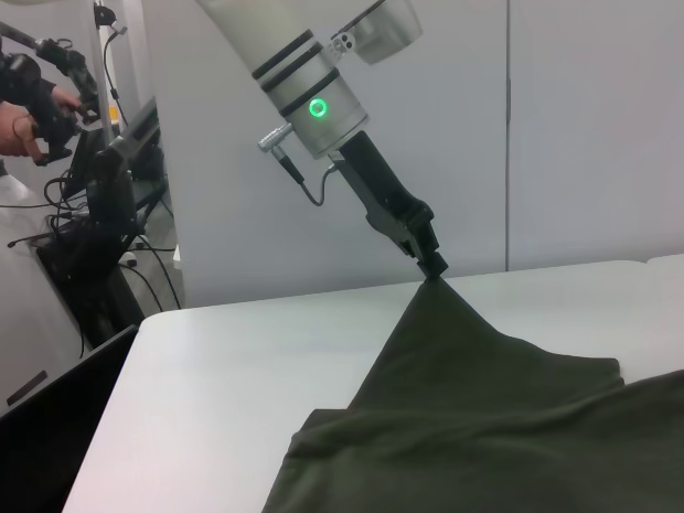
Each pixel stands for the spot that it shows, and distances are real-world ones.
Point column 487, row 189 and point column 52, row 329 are 117.4 cm apart.
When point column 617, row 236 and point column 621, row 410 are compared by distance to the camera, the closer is point column 621, row 410.
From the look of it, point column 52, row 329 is 158.0 cm from the camera.
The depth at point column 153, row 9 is 70.8 cm.
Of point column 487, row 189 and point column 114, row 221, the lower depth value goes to point column 487, row 189.
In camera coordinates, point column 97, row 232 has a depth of 139.1 cm.
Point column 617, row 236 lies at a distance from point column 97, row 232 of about 101.0 cm.
